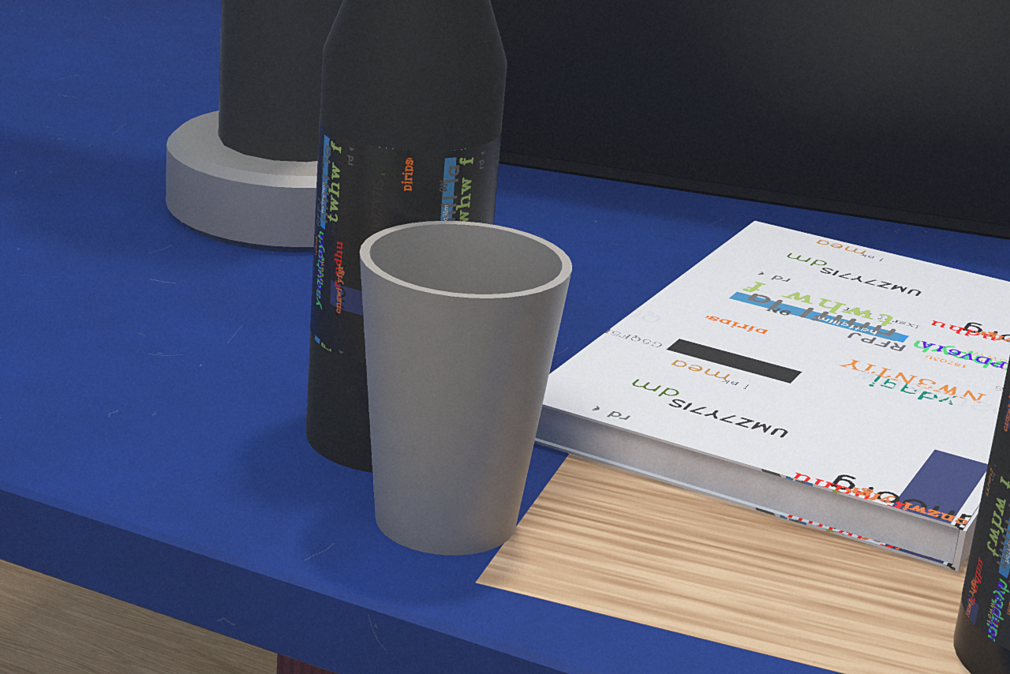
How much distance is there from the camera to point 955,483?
0.644 m

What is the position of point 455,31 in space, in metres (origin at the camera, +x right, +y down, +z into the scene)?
(-0.015, -0.095, 0.600)

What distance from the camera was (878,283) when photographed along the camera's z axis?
81.3 cm

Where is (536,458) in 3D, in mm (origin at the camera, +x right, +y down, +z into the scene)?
(11, 43, 671)

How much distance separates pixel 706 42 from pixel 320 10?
19.5 centimetres

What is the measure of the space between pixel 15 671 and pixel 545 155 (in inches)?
50.80

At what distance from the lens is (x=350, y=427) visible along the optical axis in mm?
648

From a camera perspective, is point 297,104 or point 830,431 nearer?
point 830,431

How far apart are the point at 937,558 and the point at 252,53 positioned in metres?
0.373

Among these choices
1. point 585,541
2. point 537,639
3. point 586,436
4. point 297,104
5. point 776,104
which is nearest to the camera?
point 537,639

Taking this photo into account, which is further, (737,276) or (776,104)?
(776,104)

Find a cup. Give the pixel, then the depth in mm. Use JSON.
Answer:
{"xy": [456, 376], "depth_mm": 572}

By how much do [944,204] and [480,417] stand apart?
41.8cm

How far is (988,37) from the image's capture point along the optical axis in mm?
871

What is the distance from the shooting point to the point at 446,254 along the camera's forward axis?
0.618 metres

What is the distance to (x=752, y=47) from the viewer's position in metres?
0.902

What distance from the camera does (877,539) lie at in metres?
0.633

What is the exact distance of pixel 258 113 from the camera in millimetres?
833
